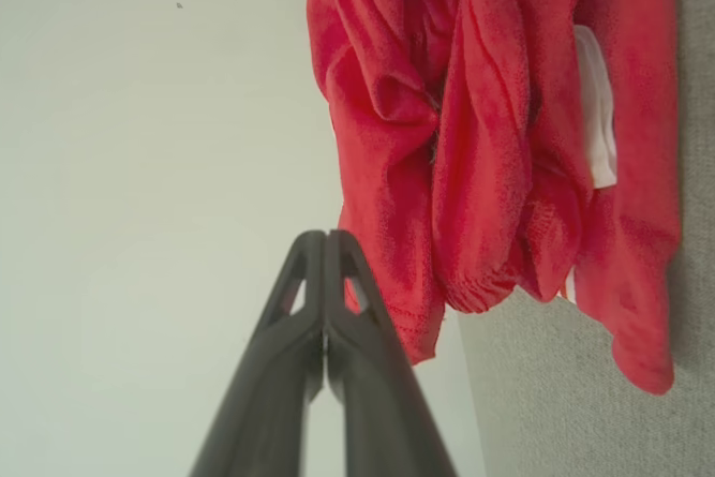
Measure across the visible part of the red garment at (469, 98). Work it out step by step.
Physical size ~ 12.6 cm
Edges: (327, 99), (676, 98)
Size in pixels = sqrt((676 - 327)**2 + (99 - 98)**2) = 349 px
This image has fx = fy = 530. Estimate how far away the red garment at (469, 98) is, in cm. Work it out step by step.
Distance = focal length * physical size / size in pixels = 530 * 12.6 / 349 = 19.1 cm
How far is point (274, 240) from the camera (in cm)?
61.5
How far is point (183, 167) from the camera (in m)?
0.580
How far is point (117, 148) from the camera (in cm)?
56.7
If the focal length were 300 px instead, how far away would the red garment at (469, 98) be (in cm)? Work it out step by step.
Distance = focal length * physical size / size in pixels = 300 * 12.6 / 349 = 10.8 cm
